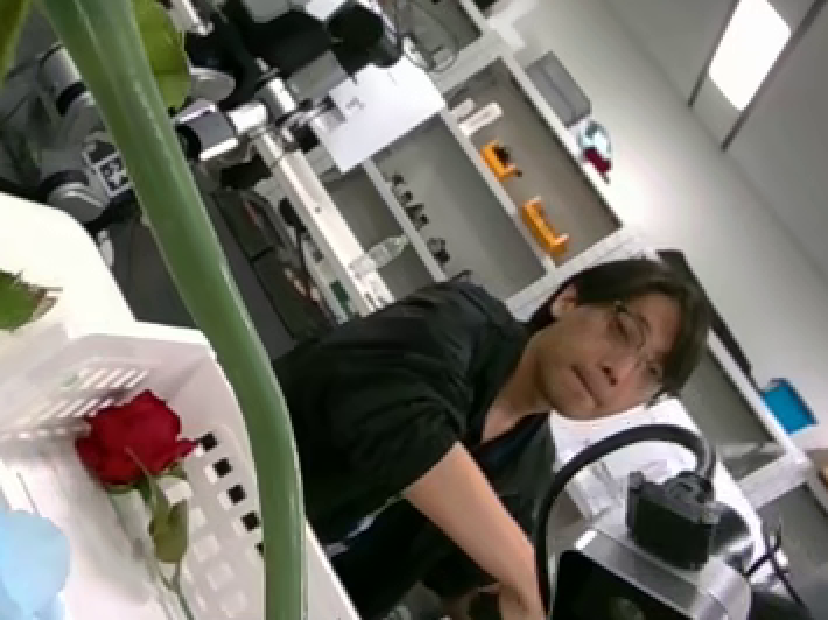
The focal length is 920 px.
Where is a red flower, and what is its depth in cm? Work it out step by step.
Pixel: (143, 437)
Endpoints: (84, 464), (178, 417)
Size in pixels = √((178 − 84)² + (464 − 417)²) = 105 px
True size ≈ 8.4 cm
Distance = focal length × true size ÷ size in pixels = 920 × 8.4 ÷ 105 = 73.6 cm
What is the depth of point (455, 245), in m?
5.685
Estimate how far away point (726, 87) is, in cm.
495.4
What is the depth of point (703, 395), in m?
5.086
